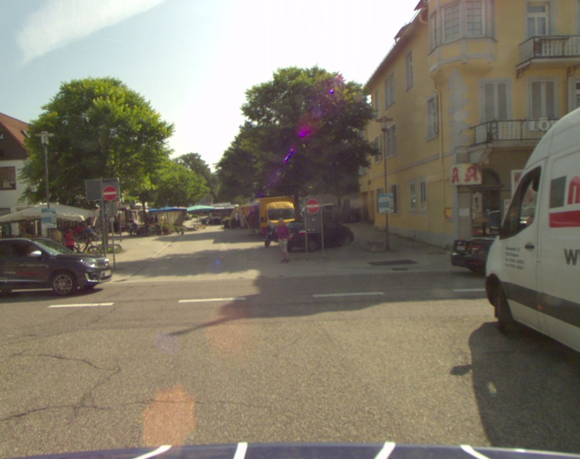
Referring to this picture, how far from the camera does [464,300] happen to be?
28.9 feet

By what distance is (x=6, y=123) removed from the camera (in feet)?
97.4

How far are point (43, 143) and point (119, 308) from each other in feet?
46.1

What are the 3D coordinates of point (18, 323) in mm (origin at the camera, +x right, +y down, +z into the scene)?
(-5503, 1883, 8216)

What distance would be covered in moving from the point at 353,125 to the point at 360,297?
15266mm

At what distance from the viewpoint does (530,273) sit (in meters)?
5.00

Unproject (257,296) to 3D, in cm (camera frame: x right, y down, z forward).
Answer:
(-90, 166, 1081)

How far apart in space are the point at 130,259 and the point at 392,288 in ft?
48.1

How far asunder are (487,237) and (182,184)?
119 feet

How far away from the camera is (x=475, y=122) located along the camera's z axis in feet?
59.2

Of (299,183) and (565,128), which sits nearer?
(565,128)

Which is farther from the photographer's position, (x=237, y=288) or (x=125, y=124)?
(x=125, y=124)

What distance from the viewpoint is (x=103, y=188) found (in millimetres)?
19853

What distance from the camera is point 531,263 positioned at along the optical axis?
497 centimetres

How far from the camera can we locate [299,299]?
9454 millimetres

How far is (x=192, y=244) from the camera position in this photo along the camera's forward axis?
28.5 metres

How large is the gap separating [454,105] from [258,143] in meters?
9.37

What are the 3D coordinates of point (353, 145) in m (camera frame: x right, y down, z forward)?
(3.06, -4.34, 22.90)

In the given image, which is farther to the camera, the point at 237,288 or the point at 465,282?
the point at 237,288

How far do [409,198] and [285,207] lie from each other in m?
8.17

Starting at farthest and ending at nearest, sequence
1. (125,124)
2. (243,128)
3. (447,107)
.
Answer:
(243,128)
(125,124)
(447,107)

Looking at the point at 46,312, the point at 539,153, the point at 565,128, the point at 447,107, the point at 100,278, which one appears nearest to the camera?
the point at 565,128

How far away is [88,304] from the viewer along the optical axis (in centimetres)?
1005
